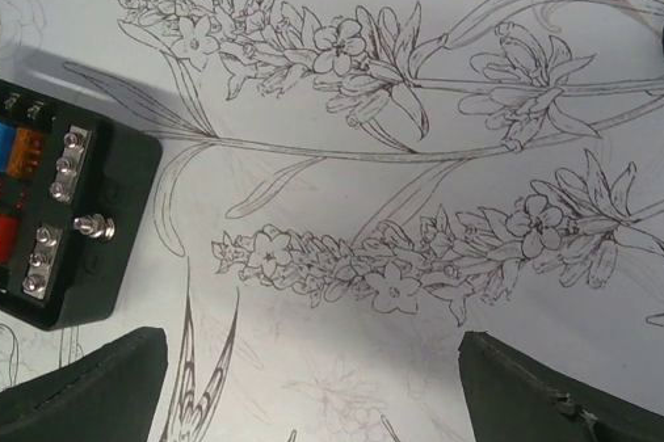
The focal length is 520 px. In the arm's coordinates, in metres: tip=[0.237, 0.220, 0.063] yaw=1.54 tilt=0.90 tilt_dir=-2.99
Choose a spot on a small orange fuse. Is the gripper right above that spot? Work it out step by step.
Small orange fuse: pixel (29, 142)
Where the gripper would land: (338, 325)
Gap right in the image ≈ -0.114 m
Gap up in the image ≈ 0.072 m
Image right, in the arm's axes = (cos(yaw), sin(yaw)) = (cos(1.54), sin(1.54)) = (0.031, 1.000)
Image up, in the arm's axes = (-sin(yaw), cos(yaw)) = (-1.000, 0.031)
Move = gap right × image right + gap up × image up = -0.114 × (0.031, 1.000) + 0.072 × (-1.000, 0.031) = (-0.076, -0.112) m
Goal = tip + move = (0.237, 0.220) + (-0.076, -0.112) = (0.161, 0.108) m
Length of the move = √((-0.076)² + (-0.112)²) = 0.135 m
Lined up (within 0.02 m)? 0.135 ≥ 0.02, so no
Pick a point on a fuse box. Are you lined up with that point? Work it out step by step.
Fuse box: pixel (34, 230)
Where the gripper would land: (338, 325)
Gap right in the image ≈ -0.115 m
Gap up in the image ≈ 0.037 m
Image right, in the arm's axes = (cos(yaw), sin(yaw)) = (cos(1.54), sin(1.54)) = (0.031, 1.000)
Image up, in the arm's axes = (-sin(yaw), cos(yaw)) = (-1.000, 0.031)
Move = gap right × image right + gap up × image up = -0.115 × (0.031, 1.000) + 0.037 × (-1.000, 0.031) = (-0.041, -0.114) m
Goal = tip + move = (0.237, 0.220) + (-0.041, -0.114) = (0.196, 0.106) m
Length of the move = √((-0.041)² + (-0.114)²) = 0.121 m
Lined up (within 0.02 m)? 0.121 ≥ 0.02, so no
